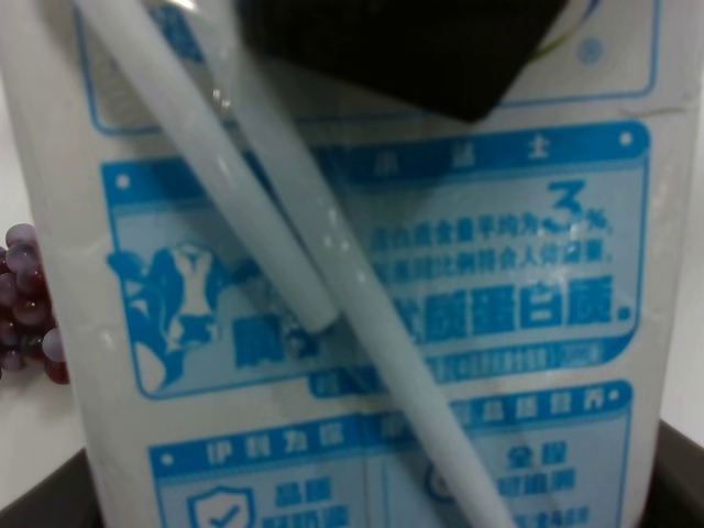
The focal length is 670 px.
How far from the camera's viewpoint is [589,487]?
7.6cm

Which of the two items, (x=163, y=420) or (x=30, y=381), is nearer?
(x=163, y=420)

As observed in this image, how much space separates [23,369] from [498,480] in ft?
1.32

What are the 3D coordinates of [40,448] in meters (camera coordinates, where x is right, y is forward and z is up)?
(-0.184, 0.396, -0.107)

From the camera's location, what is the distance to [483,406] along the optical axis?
0.242 ft

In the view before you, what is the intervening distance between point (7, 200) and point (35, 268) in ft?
0.41

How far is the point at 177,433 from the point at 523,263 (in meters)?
0.04

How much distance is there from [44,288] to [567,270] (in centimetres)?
35.6

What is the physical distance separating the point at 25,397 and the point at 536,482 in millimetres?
401

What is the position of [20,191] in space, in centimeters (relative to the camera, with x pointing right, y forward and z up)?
(-23.0, 46.4, 5.1)

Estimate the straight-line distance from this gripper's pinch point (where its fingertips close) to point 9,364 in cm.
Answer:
34.3

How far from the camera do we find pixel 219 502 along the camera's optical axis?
74mm

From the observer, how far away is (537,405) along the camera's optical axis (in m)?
0.07

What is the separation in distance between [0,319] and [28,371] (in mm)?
44

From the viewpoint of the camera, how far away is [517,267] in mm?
69

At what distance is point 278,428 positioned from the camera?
72 millimetres

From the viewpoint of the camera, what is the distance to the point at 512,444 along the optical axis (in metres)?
0.07

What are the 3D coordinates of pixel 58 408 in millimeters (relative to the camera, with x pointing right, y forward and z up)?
(-176, 402, -85)

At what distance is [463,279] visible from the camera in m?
0.07

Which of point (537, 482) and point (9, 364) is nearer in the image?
point (537, 482)

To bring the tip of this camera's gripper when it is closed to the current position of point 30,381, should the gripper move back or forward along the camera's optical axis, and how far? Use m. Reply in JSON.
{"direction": "forward", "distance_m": 0.292}

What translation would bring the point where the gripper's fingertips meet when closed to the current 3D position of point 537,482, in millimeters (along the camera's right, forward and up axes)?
(17, -43, 3)

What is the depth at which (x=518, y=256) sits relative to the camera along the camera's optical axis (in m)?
0.07

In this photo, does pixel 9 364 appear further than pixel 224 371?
Yes

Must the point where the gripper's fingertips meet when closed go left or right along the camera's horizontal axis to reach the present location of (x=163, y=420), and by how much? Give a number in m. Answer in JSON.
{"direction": "left", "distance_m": 0.024}
